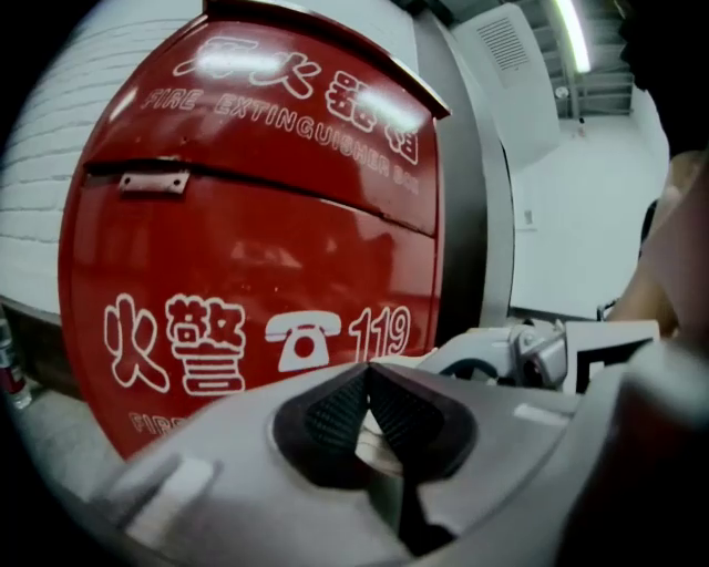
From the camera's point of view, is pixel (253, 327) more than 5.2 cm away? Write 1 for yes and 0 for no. 1
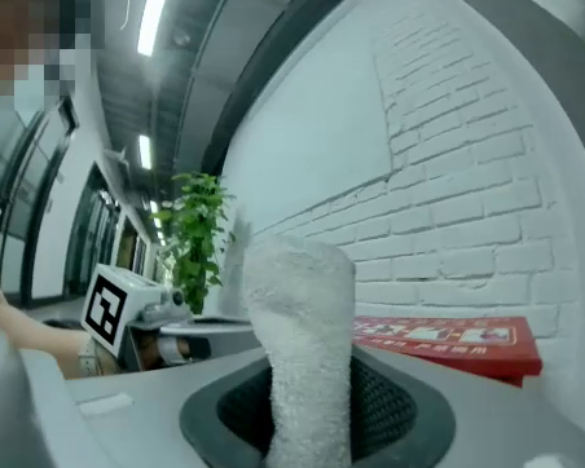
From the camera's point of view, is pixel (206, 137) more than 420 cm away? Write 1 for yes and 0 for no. 0
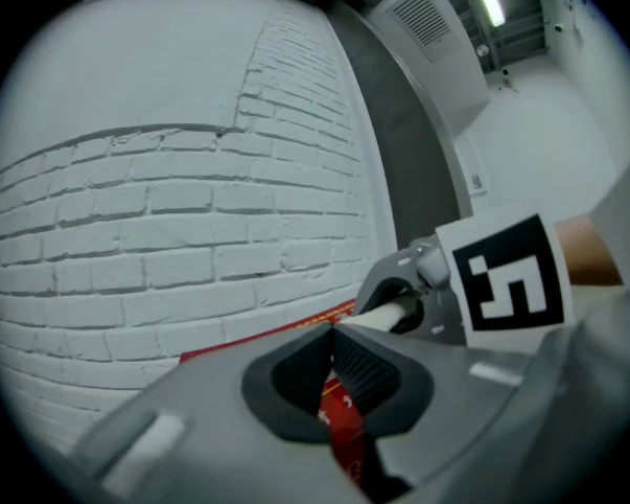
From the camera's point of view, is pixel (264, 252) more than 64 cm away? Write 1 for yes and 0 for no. 0
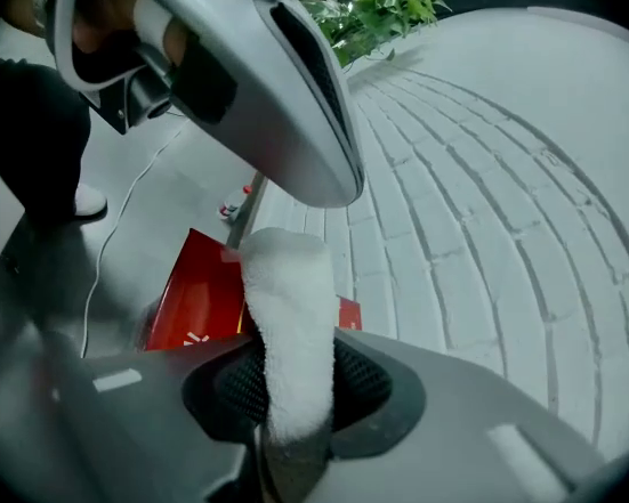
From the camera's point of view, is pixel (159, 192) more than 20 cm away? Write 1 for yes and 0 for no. 1
